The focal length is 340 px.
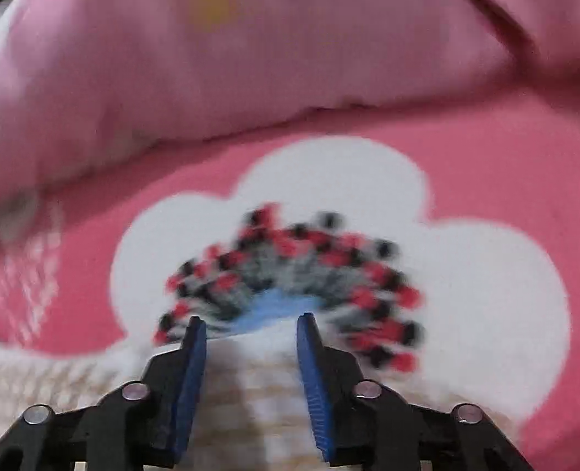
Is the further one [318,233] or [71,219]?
[71,219]

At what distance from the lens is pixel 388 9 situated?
0.12 m

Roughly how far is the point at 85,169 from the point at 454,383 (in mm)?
289

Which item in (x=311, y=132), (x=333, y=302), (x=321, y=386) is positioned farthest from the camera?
(x=311, y=132)

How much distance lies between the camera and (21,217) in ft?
0.91

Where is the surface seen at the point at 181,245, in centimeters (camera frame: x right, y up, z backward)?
(-5.7, -0.5, -17.2)

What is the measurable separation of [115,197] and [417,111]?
0.682 ft

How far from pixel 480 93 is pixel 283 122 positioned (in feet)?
0.39

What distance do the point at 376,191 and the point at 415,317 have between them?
0.06m

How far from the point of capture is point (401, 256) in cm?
12.8

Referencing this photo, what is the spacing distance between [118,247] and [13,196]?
17.7 centimetres

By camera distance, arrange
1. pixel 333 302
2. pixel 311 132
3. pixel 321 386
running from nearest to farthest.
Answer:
pixel 321 386
pixel 333 302
pixel 311 132

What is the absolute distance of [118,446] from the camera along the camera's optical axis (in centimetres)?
5.2

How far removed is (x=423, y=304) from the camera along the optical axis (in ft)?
0.38

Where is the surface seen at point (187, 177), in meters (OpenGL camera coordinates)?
(-0.063, 0.036, -0.198)

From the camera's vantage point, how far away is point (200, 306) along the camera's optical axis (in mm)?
148

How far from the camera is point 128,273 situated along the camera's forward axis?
0.18 m

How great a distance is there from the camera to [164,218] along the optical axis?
18.7cm

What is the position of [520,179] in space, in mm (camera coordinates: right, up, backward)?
(103, 25, -122)

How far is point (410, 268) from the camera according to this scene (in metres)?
0.12

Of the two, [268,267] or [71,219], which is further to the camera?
[71,219]

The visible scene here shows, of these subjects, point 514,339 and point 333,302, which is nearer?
point 514,339

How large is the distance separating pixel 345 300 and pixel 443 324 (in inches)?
1.54
